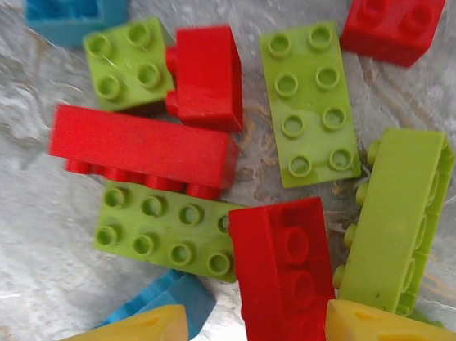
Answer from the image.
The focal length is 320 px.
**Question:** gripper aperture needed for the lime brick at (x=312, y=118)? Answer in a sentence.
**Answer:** Width-wise, the lime brick at (x=312, y=118) comes in at 3.1 cm.

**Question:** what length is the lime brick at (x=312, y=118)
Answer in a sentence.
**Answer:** The length of the lime brick at (x=312, y=118) is about 6.2 cm.

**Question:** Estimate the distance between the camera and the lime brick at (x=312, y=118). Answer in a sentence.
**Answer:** Looking through the camera, the lime brick at (x=312, y=118) is about 12.7 cm away.

